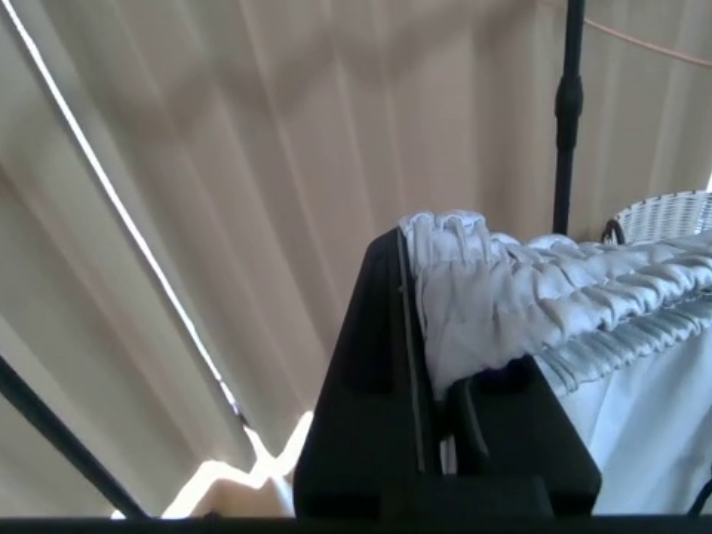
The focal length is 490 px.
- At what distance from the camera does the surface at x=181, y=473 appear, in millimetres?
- 1071 millimetres
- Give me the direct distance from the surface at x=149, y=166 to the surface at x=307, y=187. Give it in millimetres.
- 246 millimetres
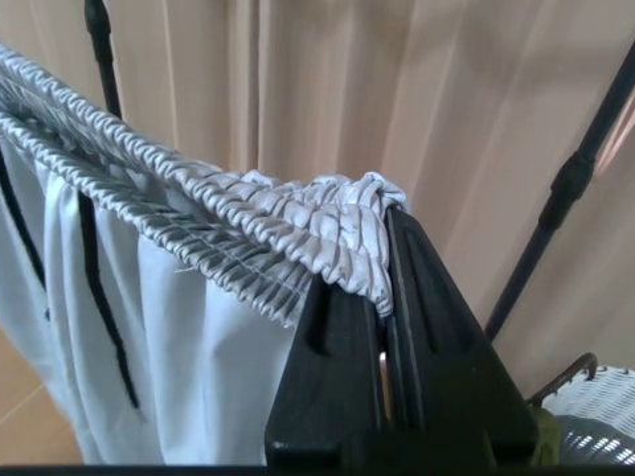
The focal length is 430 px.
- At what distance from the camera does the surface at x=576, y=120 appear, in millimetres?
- 682 millimetres
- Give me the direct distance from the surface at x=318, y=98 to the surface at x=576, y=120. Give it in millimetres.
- 455 millimetres
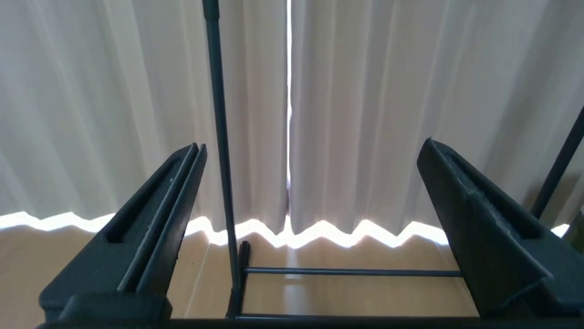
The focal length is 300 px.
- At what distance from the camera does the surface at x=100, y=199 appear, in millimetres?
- 1074 millimetres
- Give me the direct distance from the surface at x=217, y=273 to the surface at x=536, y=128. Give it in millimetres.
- 1044 millimetres
